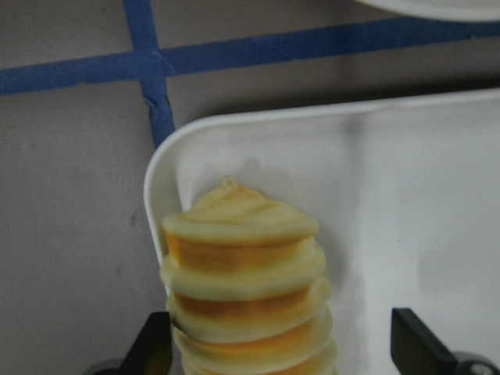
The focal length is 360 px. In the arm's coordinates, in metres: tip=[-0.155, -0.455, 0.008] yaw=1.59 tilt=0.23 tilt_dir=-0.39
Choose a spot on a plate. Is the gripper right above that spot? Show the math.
Plate: pixel (396, 176)
Where the gripper would land: (278, 318)
Offset right in the image ≈ 0.046 m
Offset up in the image ≈ 0.063 m
Image right, in the arm's axes = (cos(yaw), sin(yaw)) = (cos(1.59), sin(1.59)) = (-0.019, 1.000)
Image up, in the arm's axes = (-sin(yaw), cos(yaw)) = (-1.000, -0.019)
Move = offset right · image right + offset up · image up = 0.046 · (-0.019, 1.000) + 0.063 · (-1.000, -0.019) = (-0.064, 0.045) m
Target = tip + move = (-0.155, -0.455) + (-0.064, 0.045) = (-0.219, -0.410) m
Length of the move = √((-0.064)² + 0.045²) = 0.078 m
Lined up (within 0.02 m)? 0.078 ≥ 0.02, so no
